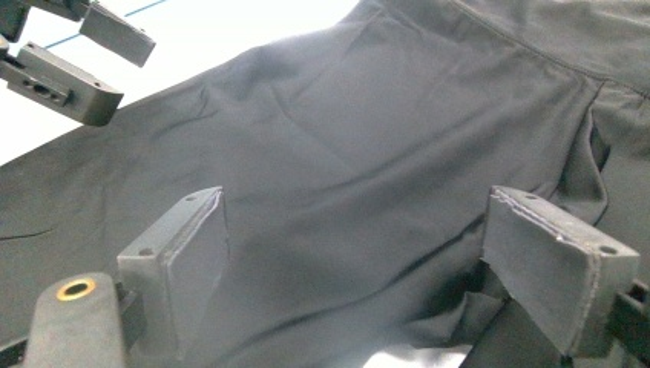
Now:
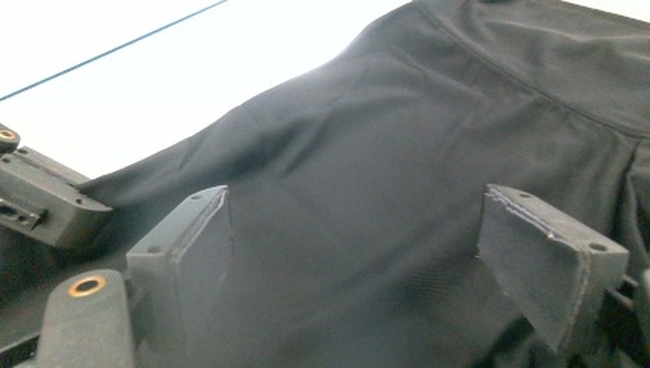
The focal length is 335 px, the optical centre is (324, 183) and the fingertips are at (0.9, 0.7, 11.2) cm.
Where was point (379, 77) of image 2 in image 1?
[377, 33]
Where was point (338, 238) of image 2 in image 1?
[336, 155]
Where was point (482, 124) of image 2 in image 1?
[468, 71]
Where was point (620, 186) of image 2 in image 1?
[582, 117]
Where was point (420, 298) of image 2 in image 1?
[406, 198]
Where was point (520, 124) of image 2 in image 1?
[502, 71]
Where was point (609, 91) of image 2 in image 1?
[583, 44]
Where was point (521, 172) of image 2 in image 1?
[499, 107]
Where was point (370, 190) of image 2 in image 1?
[366, 121]
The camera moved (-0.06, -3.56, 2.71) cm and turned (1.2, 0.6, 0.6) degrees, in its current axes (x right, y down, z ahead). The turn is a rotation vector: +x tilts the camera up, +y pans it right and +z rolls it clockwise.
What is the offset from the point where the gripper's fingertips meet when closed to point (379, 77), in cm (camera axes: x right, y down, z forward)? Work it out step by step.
Same point in image 1: (377, 33)
Lens distortion: small
Without the rotation = (377, 33) rotated by (-1.2, -0.6, -0.6) degrees = (371, 41)
Shift in y = 41 - 77 = -36 px
Pixels from centre = 41 - 183 = -142 px
Depth = (focal length * move down - pixels from centre * move ahead) / shift = (335 * (-3.56) - (-142) * 2.71) / (-36) = (-1192.6 - (-384.82)) / (-36) = -807.78 / (-36) = 22.4 cm
Right of the camera = (x - centre x) * depth / focal length = (379 - 324) * 22.4 / 335 = 3.7 cm
Down from the camera = (y - centre y) * depth / focal length = (77 - 183) * 22.4 / 335 = -7.1 cm
From the fingertips = (right, down, depth) - fingertips = (3.7, -7.1, 22.4) - (0.9, 0.7, 11.2) = (2.8, -7.8, 11.2) cm
Would closing now pinch that exact spot? no
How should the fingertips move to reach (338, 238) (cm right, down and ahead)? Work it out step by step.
Same point in image 1: (336, 155)
Lens distortion: small
Without the rotation = (336, 155) rotated by (-1.2, -0.6, -0.6) degrees = (332, 162)
Shift in y = 162 - 238 = -76 px
Pixels from centre = 162 - 183 = -21 px
Depth = (focal length * move down - pixels from centre * move ahead) / shift = (335 * (-3.56) - (-21) * 2.71) / (-76) = (-1192.6 - (-56.91)) / (-76) = -1135.69 / (-76) = 14.9 cm
Right of the camera = (x - centre x) * depth / focal length = (338 - 324) * 14.9 / 335 = 0.6 cm
Down from the camera = (y - centre y) * depth / focal length = (238 - 183) * 14.9 / 335 = 2.4 cm
From the fingertips = (right, down, depth) - fingertips = (0.6, 2.4, 14.9) - (0.9, 0.7, 11.2) = (-0.3, 1.7, 3.7) cm
Would closing now pinch that exact spot? no
